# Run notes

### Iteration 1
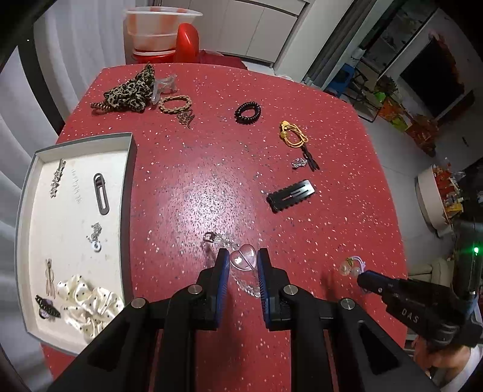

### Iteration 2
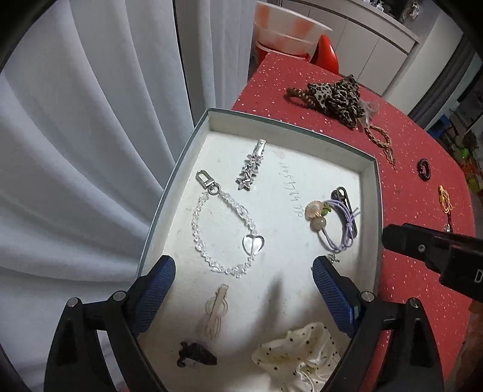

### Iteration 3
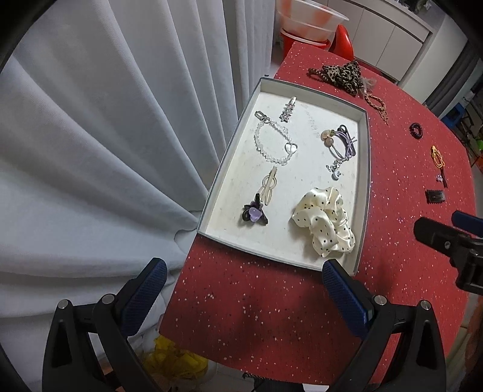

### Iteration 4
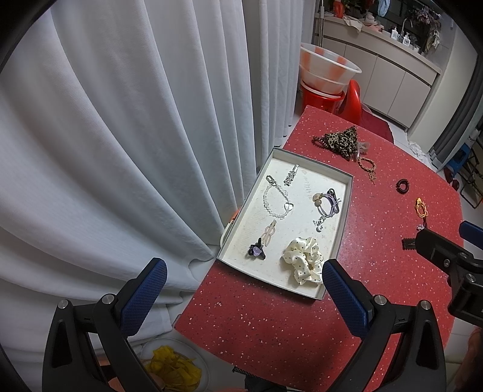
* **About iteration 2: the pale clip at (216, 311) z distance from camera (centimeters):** 14.7
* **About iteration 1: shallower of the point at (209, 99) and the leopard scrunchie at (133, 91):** leopard scrunchie at (133, 91)
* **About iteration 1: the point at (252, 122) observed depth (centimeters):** 31.4
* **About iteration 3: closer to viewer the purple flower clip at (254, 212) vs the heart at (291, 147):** purple flower clip
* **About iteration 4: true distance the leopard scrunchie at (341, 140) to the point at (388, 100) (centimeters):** 152.8
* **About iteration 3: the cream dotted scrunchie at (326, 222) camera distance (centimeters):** 19.2
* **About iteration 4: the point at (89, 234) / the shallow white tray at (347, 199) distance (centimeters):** 53.5
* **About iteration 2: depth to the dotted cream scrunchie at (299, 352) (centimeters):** 10.0
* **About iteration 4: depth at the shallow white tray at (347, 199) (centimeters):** 37.4
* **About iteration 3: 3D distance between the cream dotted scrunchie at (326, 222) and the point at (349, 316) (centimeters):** 13.3
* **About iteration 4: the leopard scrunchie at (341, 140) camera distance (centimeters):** 44.4
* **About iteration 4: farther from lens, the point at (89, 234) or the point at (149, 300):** point at (89, 234)
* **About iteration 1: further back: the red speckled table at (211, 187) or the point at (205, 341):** red speckled table at (211, 187)
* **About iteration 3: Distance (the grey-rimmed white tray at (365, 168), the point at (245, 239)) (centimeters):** 21.4
